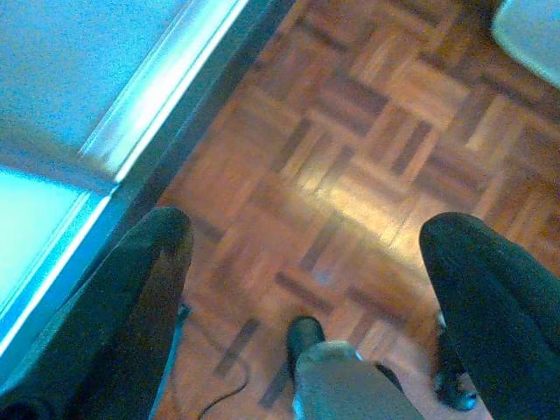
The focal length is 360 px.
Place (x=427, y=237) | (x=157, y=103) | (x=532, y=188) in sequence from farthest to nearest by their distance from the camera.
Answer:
(x=532, y=188)
(x=157, y=103)
(x=427, y=237)

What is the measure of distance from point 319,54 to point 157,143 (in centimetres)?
37.9

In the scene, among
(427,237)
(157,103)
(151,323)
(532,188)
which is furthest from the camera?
(532,188)

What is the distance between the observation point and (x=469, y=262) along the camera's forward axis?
0.257 ft

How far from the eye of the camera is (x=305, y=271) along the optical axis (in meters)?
0.66

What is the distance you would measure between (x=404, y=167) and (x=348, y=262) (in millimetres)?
217

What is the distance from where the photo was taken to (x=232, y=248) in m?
0.67

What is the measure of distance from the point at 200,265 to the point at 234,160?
0.683 feet

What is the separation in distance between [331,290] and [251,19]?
50.3 cm

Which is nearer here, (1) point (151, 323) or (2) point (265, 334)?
(1) point (151, 323)

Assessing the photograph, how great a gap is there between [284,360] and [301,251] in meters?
0.20

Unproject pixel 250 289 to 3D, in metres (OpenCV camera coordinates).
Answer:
(-0.060, 0.148, 0.659)

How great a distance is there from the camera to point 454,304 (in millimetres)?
83

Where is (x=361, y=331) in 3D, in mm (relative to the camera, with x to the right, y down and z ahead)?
(144, 223, 650)

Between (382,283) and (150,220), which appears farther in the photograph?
(382,283)

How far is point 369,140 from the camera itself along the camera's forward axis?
0.70m

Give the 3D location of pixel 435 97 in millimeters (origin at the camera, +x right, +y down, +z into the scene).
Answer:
(307, -226, 717)

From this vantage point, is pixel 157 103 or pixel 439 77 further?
pixel 439 77

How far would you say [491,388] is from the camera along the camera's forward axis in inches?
2.80

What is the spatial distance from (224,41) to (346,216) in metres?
0.38

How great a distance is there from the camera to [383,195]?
68.7cm

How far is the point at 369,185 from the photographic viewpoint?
689mm

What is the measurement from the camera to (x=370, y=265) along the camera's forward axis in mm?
668
